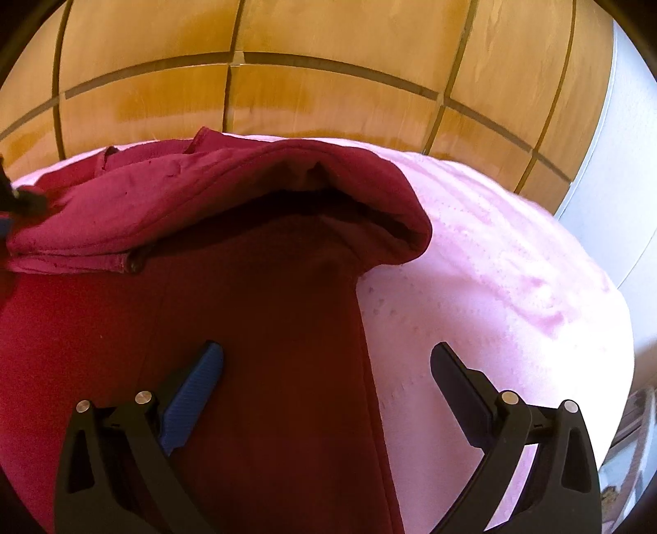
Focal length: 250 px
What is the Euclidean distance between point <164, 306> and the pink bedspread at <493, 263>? around 27.6 centimeters
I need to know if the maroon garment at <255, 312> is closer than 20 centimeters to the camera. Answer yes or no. yes
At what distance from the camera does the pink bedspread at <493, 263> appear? around 22.1 centimeters
